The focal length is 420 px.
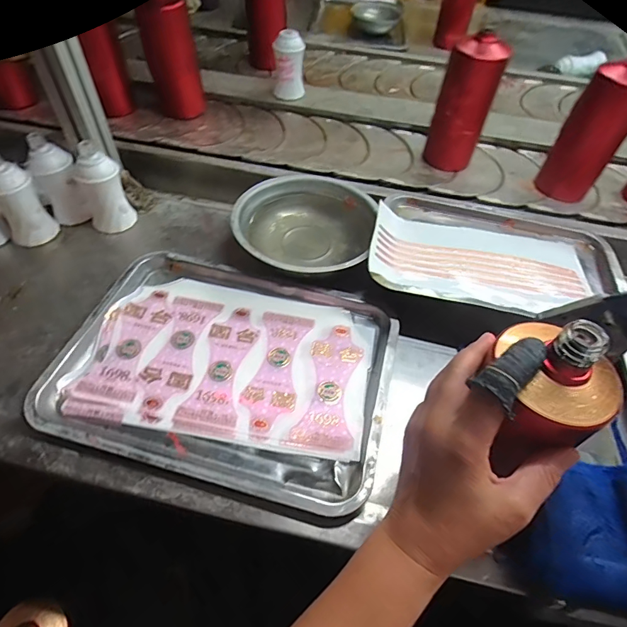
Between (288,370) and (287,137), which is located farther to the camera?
(287,137)

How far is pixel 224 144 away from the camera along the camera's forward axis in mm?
705

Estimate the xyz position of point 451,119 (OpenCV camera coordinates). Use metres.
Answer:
(0.218, -0.306, 0.654)

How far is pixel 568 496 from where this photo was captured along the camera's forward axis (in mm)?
362

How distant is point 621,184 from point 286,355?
2.102 feet

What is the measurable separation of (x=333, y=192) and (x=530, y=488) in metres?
0.471

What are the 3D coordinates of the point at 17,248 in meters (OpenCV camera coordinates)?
(-0.406, -0.089, 0.570)

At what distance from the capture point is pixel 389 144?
748 millimetres

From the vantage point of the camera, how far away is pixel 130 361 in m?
0.455

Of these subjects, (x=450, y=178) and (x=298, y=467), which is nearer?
(x=298, y=467)

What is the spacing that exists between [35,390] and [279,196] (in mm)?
389

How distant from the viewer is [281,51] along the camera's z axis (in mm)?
740

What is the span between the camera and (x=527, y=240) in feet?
1.841

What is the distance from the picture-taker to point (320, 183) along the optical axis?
62.2 centimetres

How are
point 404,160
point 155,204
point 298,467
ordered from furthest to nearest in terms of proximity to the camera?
point 404,160 → point 155,204 → point 298,467

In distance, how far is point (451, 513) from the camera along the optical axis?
0.255 meters

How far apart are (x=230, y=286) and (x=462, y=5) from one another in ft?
3.465

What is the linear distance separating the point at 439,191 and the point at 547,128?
294 mm

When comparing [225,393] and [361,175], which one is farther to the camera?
[361,175]

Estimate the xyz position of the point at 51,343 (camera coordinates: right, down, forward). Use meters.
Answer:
(-0.299, 0.034, 0.474)

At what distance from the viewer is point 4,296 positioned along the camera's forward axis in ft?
1.680

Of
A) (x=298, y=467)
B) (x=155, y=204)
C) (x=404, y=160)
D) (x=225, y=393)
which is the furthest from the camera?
(x=404, y=160)

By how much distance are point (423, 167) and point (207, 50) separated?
0.600 meters
